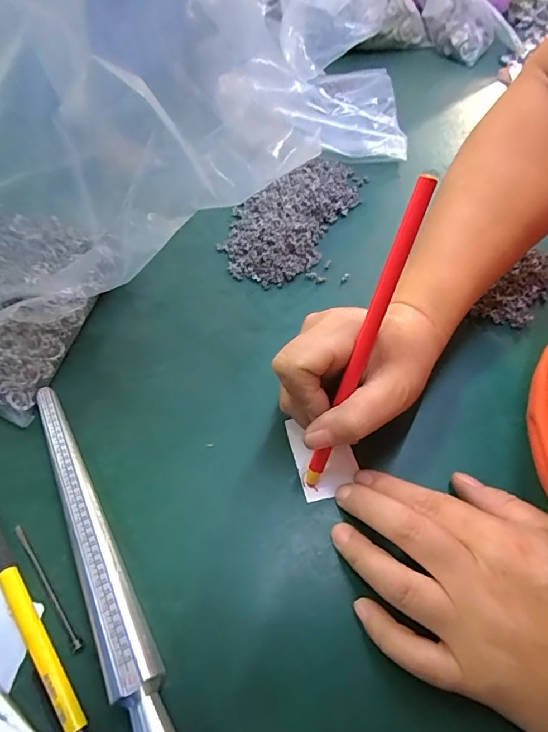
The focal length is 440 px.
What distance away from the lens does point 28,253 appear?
36.3cm

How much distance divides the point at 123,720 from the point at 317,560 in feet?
0.37

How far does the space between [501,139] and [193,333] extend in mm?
240

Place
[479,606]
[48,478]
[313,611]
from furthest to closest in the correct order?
1. [48,478]
2. [313,611]
3. [479,606]

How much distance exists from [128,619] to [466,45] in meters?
0.71

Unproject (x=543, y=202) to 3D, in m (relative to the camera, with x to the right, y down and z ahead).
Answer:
(0.166, -0.100, 0.272)

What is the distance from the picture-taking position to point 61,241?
0.37 m

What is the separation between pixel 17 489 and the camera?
258 mm

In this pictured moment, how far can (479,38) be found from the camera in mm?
576

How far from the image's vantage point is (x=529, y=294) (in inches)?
13.28

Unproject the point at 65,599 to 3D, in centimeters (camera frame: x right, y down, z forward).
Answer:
(-10.6, 11.8, 22.5)

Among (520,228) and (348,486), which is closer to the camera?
(348,486)

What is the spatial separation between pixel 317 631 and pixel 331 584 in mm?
23

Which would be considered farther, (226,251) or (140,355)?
(226,251)

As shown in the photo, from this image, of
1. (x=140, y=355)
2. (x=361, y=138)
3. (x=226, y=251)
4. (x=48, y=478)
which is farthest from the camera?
(x=361, y=138)

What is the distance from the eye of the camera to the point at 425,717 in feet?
0.66

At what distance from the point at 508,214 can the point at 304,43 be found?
358 millimetres

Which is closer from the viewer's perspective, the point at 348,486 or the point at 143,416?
the point at 348,486

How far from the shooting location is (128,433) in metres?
0.28

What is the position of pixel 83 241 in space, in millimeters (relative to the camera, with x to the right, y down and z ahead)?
(-157, -103, 366)

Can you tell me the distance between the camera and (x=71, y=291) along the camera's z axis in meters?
0.33

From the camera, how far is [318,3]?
1.628ft

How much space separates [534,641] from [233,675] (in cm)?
13.3
